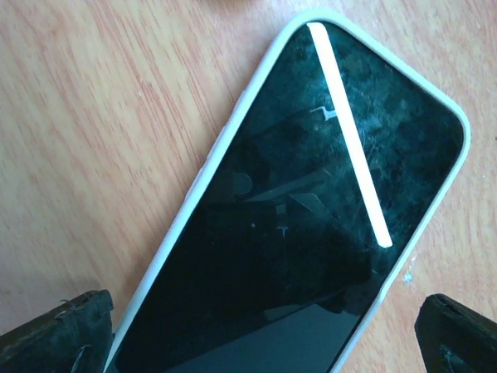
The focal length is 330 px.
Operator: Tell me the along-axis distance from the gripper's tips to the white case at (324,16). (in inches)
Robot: 1.6 inches
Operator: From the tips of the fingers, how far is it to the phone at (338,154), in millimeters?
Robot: 55 millimeters
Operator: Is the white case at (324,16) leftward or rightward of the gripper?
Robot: right
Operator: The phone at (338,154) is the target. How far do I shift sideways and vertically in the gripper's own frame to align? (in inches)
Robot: right: 0.9 inches and up: 1.5 inches
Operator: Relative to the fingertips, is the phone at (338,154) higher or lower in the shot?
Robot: higher
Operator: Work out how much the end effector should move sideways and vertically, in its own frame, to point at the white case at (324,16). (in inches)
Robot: right: 0.7 inches and up: 3.1 inches
